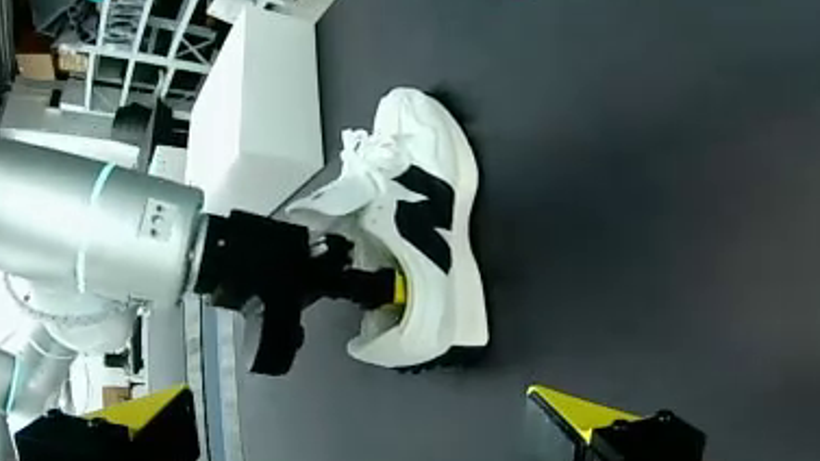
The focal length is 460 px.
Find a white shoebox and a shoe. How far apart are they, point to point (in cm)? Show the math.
White shoebox: pixel (253, 129), depth ~ 64.7 cm
Shoe: pixel (403, 194), depth ~ 40.0 cm
Offset in the image plane ~ 22.7 cm
Depth offset = 64.7 - 40.0 = 24.7 cm
Total distance = sqrt(offset in the image plane**2 + depth offset**2) = sqrt(22.7**2 + 24.7**2) = 33.5 cm
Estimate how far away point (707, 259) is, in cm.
23.9
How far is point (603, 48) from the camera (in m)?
0.317
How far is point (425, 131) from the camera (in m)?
0.435
